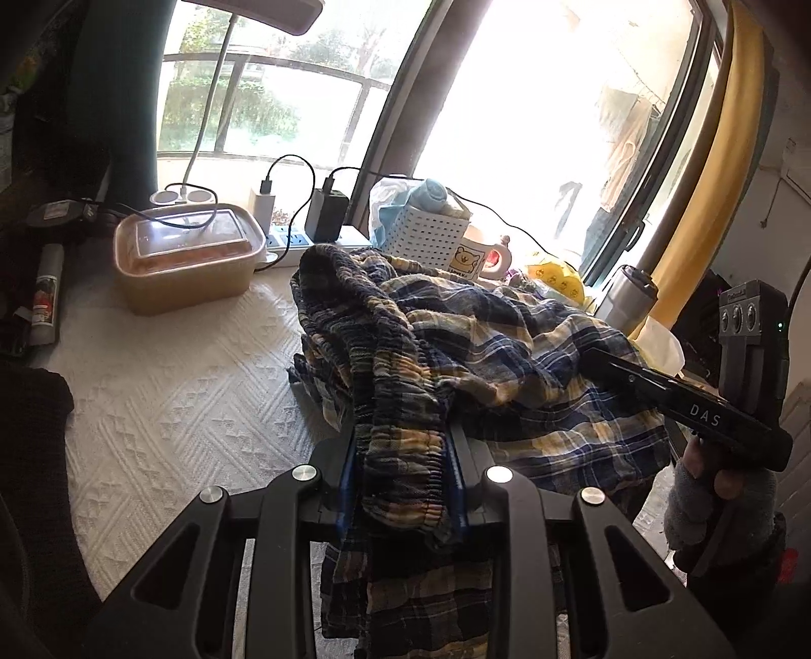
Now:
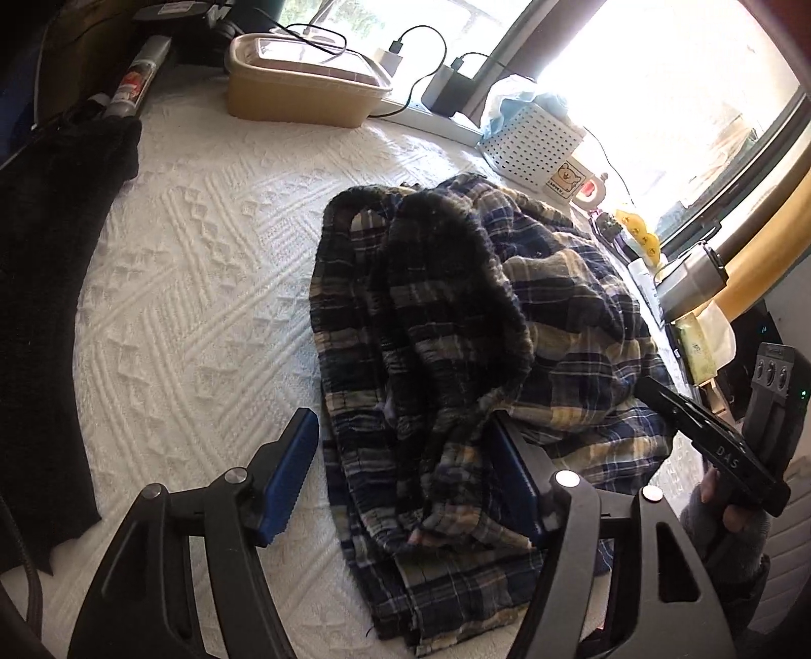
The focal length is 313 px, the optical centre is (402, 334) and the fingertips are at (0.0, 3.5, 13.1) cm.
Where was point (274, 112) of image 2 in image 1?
[167, 304]
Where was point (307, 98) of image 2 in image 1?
[190, 284]
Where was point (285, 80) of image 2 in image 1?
[164, 277]
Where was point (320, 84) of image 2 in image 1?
[195, 272]
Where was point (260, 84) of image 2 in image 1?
[143, 289]
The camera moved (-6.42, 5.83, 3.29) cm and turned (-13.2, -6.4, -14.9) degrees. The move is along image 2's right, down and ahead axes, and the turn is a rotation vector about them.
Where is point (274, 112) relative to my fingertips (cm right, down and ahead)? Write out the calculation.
Match in image 1: (167, 304)
Lens distortion: too large to triangulate
Depth ≈ 20.7 cm
Right of the camera ≈ -11.3 cm
Down from the camera ≈ -19.6 cm
From the fingertips = (right, down, depth) - fingertips = (-11.3, -19.6, 20.7) - (0.0, 3.5, 13.1) = (-11.3, -23.1, 7.6) cm
Would the fingertips close on that exact spot? no
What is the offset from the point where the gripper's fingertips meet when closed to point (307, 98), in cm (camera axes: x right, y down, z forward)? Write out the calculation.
Match in image 1: (190, 284)
Lens distortion: too large to triangulate
Depth ≈ 20.5 cm
Right of the camera ≈ -8.3 cm
Down from the camera ≈ -20.6 cm
From the fingertips = (right, down, depth) - fingertips = (-8.3, -20.6, 20.5) - (0.0, 3.5, 13.1) = (-8.3, -24.1, 7.4) cm
Would the fingertips close on that exact spot? no
